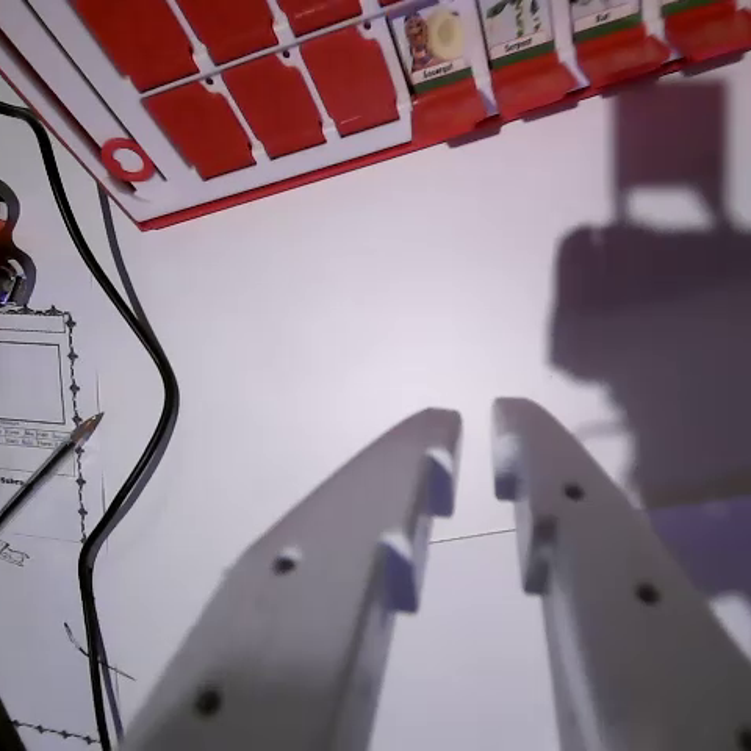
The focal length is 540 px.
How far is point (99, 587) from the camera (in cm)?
28.8
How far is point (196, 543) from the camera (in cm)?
27.4
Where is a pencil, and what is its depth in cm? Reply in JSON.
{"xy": [28, 488], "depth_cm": 28.3}
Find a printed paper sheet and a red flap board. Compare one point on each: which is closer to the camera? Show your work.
Printed paper sheet: pixel (21, 391), depth ≈ 27.8 cm
Red flap board: pixel (318, 79), depth ≈ 20.1 cm
Comparison: 20.1 < 27.8
Answer: red flap board
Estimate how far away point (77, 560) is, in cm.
28.7
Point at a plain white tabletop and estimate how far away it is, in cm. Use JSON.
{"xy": [396, 313], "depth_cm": 24.3}
